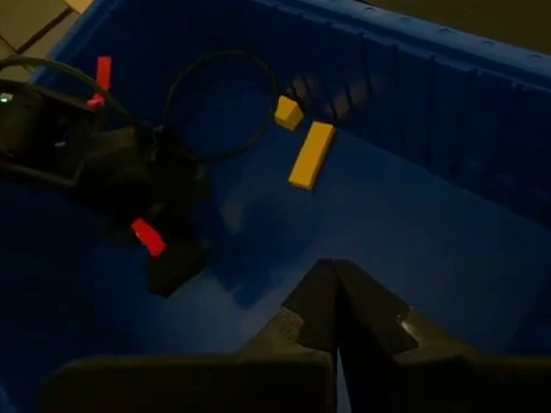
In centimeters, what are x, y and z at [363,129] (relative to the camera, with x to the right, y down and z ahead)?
(10.5, -9.2, 43.6)

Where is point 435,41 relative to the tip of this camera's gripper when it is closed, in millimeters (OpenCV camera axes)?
(94, -134, 144)

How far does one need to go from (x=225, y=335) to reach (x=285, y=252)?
0.394 ft

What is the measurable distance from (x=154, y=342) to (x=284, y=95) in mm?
357

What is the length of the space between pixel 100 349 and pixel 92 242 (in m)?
0.178

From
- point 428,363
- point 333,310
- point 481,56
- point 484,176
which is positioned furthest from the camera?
point 484,176

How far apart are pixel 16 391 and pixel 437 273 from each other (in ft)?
1.285

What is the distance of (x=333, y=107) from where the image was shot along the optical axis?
1.421 feet

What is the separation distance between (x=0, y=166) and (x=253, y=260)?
10.56 inches

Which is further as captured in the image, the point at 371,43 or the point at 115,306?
the point at 115,306

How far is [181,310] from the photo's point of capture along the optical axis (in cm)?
47.6

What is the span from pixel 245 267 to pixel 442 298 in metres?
0.231

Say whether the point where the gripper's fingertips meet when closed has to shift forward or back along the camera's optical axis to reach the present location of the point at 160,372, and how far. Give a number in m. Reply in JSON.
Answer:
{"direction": "back", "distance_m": 0.073}

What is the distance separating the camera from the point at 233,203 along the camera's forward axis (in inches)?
20.03

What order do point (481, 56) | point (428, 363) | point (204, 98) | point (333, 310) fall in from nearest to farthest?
point (428, 363) < point (333, 310) < point (481, 56) < point (204, 98)

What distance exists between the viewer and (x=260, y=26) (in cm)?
38.3

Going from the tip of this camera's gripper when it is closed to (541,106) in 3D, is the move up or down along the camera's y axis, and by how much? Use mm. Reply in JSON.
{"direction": "up", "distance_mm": 87}

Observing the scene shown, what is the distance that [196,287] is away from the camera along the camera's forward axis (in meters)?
0.481

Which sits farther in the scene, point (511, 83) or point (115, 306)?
point (115, 306)

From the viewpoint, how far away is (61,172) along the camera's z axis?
0.319 meters

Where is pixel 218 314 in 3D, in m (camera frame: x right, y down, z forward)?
(-0.068, 0.132, 0.456)

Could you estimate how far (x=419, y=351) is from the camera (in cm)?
5.5

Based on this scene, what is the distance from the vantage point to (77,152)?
0.328 m

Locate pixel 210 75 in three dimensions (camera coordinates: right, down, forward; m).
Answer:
(-0.096, -0.197, 0.564)

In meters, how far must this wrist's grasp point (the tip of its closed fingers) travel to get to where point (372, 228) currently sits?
0.332

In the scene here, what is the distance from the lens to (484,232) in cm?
37.8
